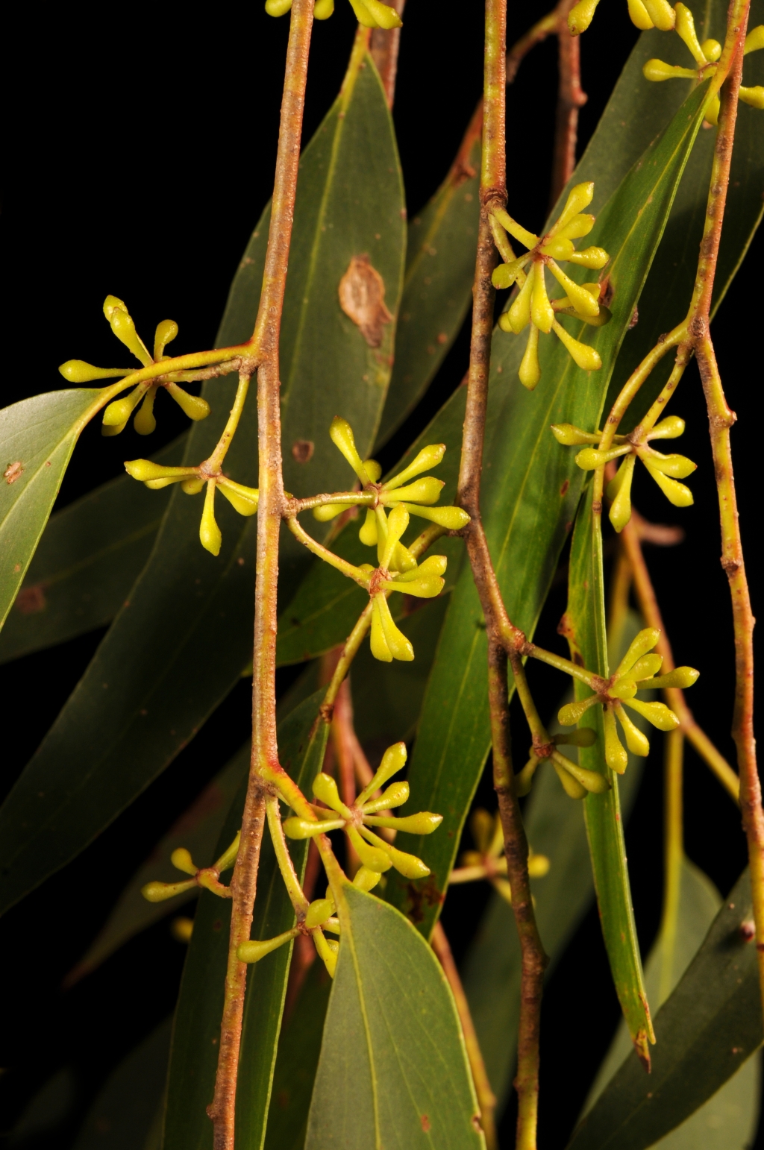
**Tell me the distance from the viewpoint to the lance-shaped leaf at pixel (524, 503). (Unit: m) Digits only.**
0.171

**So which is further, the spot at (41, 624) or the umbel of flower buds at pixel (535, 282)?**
spot at (41, 624)

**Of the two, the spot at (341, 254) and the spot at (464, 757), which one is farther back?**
spot at (341, 254)

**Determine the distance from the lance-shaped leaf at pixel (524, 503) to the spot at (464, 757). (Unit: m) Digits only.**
0.028

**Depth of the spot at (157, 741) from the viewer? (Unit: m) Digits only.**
0.196

